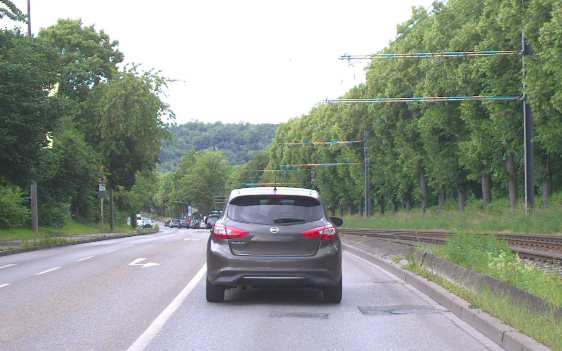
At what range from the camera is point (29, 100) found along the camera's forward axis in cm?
4714

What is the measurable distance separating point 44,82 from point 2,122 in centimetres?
192

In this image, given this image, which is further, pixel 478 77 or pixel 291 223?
pixel 478 77

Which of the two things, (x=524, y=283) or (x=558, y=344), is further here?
(x=524, y=283)

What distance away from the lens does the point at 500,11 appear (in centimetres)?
6603

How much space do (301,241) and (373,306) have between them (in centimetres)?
166

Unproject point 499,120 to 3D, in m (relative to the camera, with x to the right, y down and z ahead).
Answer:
(11.46, -2.87, 72.46)

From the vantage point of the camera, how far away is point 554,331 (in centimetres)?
1213

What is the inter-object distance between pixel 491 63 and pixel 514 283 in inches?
1968

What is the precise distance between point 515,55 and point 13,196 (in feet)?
78.8

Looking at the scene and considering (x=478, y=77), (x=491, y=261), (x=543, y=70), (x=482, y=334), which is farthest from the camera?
(x=478, y=77)

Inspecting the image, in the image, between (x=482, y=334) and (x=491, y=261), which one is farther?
(x=491, y=261)

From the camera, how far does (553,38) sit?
167 ft

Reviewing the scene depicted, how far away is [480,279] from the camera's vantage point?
1926cm

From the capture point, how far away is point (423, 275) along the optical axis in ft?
74.7

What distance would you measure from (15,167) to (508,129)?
93.9 feet

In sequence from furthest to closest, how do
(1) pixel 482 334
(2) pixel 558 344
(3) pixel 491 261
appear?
1. (3) pixel 491 261
2. (1) pixel 482 334
3. (2) pixel 558 344

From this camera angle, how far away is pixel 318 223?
56.6ft

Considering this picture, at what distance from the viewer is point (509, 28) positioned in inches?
2569

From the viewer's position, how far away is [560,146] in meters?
58.4

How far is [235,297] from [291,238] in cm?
111

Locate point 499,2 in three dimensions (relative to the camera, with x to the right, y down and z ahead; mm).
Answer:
(10482, -8265, 66175)

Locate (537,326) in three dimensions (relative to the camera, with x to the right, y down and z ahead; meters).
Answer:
(2.36, 1.38, 12.69)
